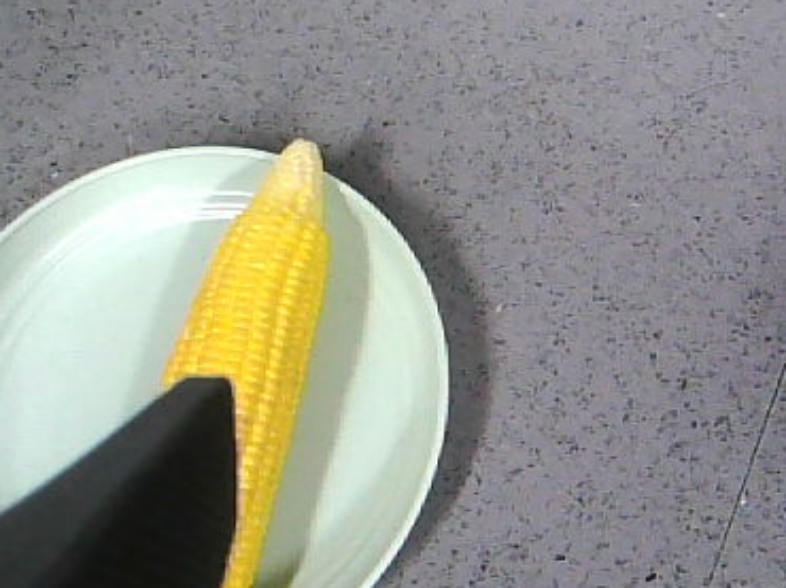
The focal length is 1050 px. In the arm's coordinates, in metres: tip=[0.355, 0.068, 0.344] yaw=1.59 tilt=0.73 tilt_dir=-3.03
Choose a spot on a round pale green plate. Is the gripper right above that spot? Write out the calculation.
Round pale green plate: at (49, 342)
Where the gripper would land: (571, 542)
Error right in the image ~ -0.198 m
Error up in the image ~ 0.070 m
Image right, in the arm's axes = (cos(yaw), sin(yaw)) = (cos(1.59), sin(1.59)) = (-0.019, 1.000)
Image up, in the arm's axes = (-sin(yaw), cos(yaw)) = (-1.000, -0.019)
Move = error right * image right + error up * image up = -0.198 * (-0.019, 1.000) + 0.070 * (-1.000, -0.019) = (-0.066, -0.199) m
New position = tip + move = (0.355, 0.068) + (-0.066, -0.199) = (0.289, -0.131) m
Length of the move = sqrt((-0.066)**2 + (-0.199)**2) = 0.210 m
Lined up (within 0.02 m)? 0.210 >= 0.02, so no
